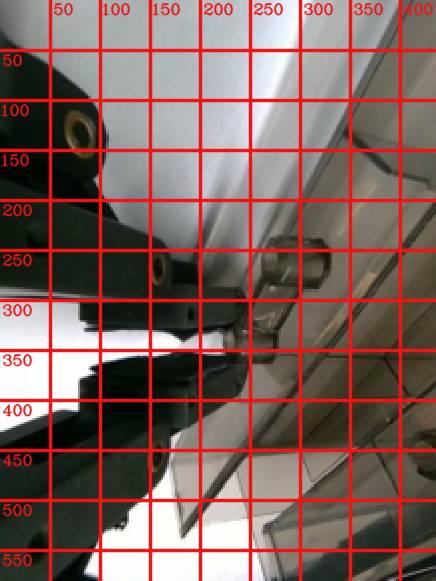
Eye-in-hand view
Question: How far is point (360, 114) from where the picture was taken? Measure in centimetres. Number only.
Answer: 7.3

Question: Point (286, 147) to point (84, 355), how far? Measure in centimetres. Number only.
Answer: 7.4

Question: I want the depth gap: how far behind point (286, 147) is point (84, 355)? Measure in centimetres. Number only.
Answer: 3.2

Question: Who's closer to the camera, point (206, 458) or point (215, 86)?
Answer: point (215, 86)

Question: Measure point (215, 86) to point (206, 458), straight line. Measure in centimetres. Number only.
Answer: 10.1

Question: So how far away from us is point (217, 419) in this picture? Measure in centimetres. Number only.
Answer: 11.4

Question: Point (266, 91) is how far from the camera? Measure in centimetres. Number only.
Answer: 7.2

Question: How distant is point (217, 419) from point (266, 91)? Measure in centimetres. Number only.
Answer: 8.5

